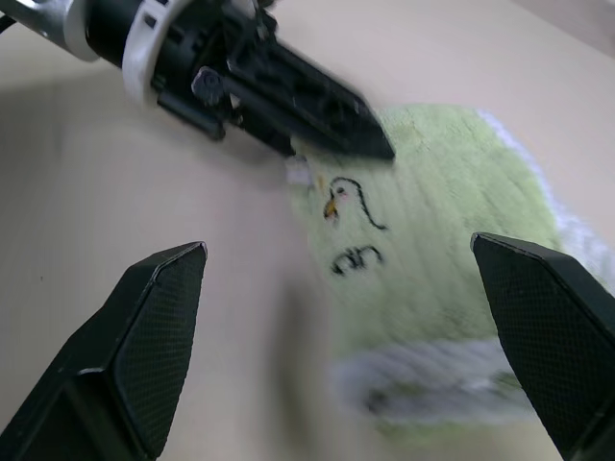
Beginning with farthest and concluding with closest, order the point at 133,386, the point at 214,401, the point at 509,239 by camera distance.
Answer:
the point at 214,401
the point at 509,239
the point at 133,386

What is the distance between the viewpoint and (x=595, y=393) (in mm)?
61

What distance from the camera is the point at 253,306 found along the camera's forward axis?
153mm

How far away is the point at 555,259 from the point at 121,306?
0.082 m

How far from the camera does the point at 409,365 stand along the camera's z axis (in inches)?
4.85

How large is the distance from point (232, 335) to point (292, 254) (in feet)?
0.139

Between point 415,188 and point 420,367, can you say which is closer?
point 420,367

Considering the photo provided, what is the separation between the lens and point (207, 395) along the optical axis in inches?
5.19

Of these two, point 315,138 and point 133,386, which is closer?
point 133,386

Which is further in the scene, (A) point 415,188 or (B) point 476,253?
(A) point 415,188

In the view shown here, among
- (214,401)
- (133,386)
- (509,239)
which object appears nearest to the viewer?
(133,386)

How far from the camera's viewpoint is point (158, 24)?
151mm

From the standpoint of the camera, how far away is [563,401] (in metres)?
0.067

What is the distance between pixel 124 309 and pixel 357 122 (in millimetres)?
135

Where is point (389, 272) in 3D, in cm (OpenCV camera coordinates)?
(3.4, 1.6, 14.6)

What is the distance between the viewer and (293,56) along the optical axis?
16.3 cm

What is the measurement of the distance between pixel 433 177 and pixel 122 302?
0.144 meters

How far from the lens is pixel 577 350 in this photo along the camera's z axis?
0.211 ft

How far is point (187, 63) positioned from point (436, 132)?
123 millimetres

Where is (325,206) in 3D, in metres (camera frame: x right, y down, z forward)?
(0.010, -0.011, 0.173)

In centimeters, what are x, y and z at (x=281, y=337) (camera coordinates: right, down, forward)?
(-0.8, 4.1, 14.5)

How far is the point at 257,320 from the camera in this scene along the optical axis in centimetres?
15.0

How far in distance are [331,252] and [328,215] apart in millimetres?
19
